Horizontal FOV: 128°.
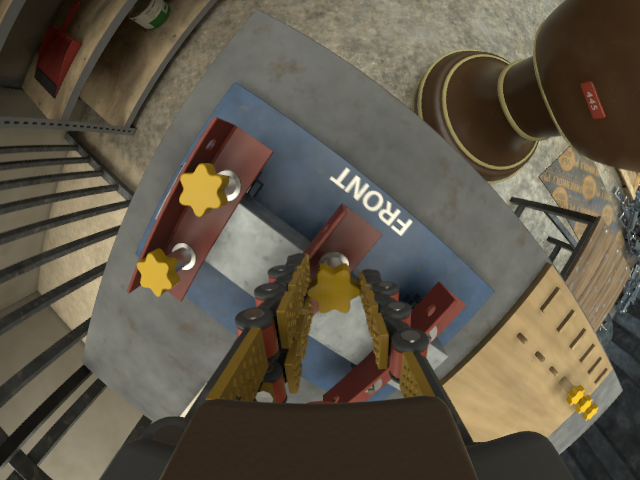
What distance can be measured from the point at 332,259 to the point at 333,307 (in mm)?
47

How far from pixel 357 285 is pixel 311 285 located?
0.095ft

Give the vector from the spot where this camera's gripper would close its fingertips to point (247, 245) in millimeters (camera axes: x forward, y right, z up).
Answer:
(62, -68, 29)

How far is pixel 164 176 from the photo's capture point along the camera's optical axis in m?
0.27

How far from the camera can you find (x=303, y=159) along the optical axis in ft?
0.83

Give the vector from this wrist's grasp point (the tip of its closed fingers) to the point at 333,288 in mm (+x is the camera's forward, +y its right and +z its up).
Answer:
(8, -1, 4)

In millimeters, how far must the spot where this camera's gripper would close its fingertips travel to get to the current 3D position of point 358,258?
64

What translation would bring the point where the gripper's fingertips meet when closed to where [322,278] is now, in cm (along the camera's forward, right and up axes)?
(0.7, -0.7, 1.0)

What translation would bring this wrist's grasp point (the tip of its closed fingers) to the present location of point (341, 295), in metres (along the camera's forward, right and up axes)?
(0.009, 0.004, -0.001)

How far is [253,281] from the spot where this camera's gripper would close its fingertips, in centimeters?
9.5

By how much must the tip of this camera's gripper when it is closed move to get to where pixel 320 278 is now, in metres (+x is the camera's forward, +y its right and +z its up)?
(0.007, -0.009, 0.010)

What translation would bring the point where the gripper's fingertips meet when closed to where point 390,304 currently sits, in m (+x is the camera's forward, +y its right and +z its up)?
(-0.037, 0.024, 0.004)

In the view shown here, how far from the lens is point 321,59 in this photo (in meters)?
0.23

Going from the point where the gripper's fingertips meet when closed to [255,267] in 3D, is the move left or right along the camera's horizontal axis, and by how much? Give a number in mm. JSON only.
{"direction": "left", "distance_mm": 62}

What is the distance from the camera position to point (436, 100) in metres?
0.83

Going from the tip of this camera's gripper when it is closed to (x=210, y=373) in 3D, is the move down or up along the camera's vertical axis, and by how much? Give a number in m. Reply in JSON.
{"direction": "down", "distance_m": 0.141}

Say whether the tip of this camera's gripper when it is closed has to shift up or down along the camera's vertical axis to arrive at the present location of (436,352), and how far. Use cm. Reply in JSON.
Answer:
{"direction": "down", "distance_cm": 7.4}

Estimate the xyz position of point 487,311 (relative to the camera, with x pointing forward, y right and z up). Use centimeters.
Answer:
(28.9, 19.7, -8.4)

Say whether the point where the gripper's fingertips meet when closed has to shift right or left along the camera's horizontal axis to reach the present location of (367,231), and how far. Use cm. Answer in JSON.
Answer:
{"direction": "right", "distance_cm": 2.7}
